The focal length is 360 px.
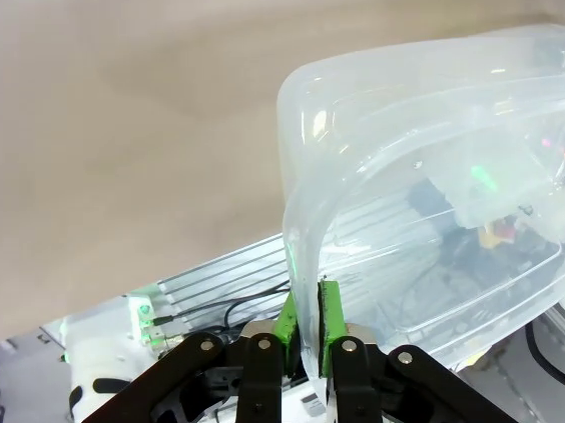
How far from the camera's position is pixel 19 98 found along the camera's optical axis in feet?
0.73

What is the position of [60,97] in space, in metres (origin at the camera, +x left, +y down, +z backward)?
(0.176, -0.092, -0.242)

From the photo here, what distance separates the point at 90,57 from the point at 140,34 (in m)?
0.04

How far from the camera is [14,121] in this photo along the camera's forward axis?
0.23m

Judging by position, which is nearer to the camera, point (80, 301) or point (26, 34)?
point (26, 34)

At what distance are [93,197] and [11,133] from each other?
0.10 metres

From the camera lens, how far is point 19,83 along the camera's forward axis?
218mm

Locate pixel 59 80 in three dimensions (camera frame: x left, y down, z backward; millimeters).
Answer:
(175, -104, -236)

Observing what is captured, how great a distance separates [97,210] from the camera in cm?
30.4

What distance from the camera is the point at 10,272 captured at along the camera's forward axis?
0.906ft

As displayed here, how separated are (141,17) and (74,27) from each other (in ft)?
0.18

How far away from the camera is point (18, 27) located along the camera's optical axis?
197mm

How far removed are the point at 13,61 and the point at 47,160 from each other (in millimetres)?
90

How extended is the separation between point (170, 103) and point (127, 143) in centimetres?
5.1

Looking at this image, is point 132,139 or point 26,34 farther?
point 132,139

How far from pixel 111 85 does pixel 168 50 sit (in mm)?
56

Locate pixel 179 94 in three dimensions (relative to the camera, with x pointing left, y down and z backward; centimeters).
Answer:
(8.9, -10.2, -29.7)

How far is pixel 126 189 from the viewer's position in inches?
12.22

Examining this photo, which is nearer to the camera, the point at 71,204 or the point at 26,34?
the point at 26,34

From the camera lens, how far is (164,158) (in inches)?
12.50

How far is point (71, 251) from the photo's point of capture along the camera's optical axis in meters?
0.30
